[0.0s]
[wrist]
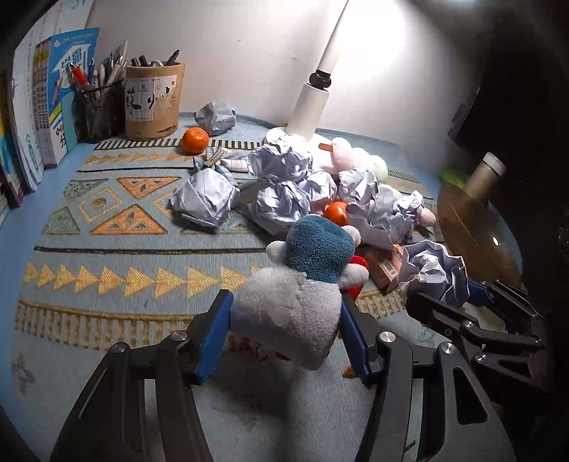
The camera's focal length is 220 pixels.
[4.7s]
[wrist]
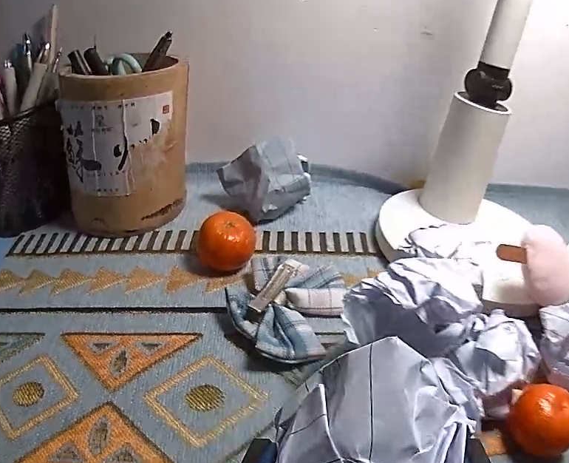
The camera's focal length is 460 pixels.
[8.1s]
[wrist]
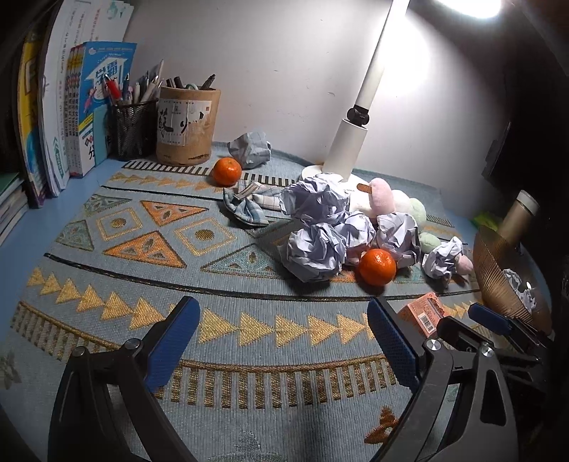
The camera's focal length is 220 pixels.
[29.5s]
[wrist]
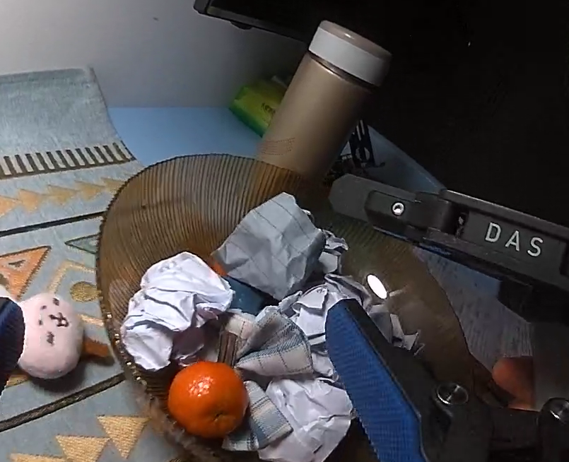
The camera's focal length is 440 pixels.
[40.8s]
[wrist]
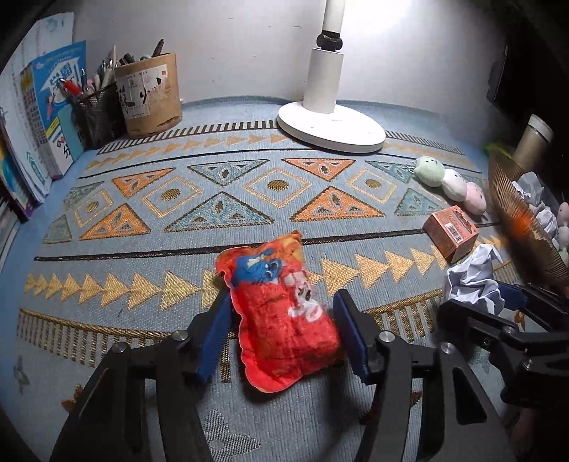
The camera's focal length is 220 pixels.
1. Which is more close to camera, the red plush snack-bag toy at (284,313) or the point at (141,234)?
the red plush snack-bag toy at (284,313)
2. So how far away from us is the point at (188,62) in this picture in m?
0.247 m
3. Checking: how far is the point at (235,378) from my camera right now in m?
0.097 m
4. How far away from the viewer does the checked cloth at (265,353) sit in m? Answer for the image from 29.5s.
0.220 m
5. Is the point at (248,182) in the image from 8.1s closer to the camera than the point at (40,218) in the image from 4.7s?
yes
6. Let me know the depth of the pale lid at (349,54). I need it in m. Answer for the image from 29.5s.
0.322 m
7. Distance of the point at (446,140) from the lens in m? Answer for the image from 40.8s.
0.347 m
